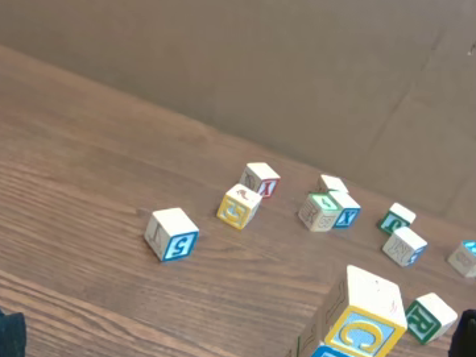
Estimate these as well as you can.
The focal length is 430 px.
Query: Drawing a vertical divider line midway between the pale wooden cube at pixel (406, 245) and the pale J-printed cube at pixel (172, 233), which side of it is the pale J-printed cube at pixel (172, 233) on, left or right?
Result: Left.
Query: Suppose the pale wooden cube at pixel (406, 245) gets towed away from the pale J-printed cube at pixel (172, 233). Which side of the pale wooden cube at pixel (406, 245) is at the back, right or left?
Result: Left.
